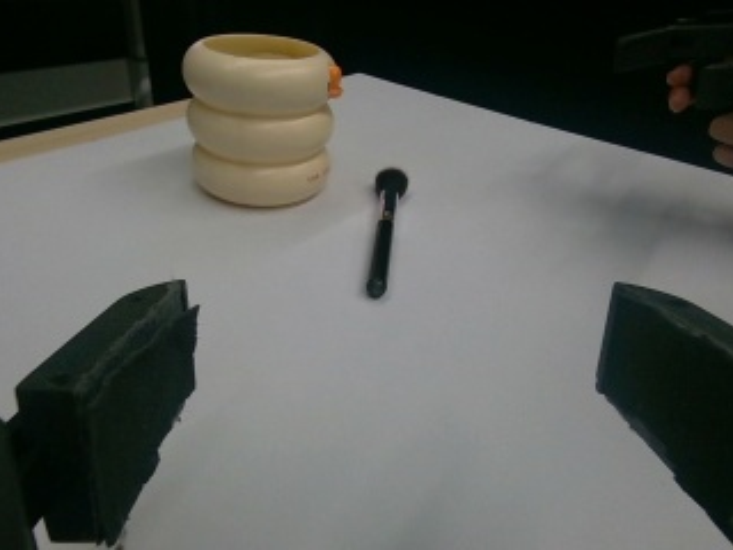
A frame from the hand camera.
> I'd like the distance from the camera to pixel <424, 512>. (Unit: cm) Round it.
19
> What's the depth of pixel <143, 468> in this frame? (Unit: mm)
71
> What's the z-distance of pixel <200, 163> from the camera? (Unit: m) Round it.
0.34
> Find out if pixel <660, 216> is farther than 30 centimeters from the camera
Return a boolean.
true
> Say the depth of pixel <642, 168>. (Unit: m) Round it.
0.51
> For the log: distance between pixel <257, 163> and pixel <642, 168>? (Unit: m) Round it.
0.40
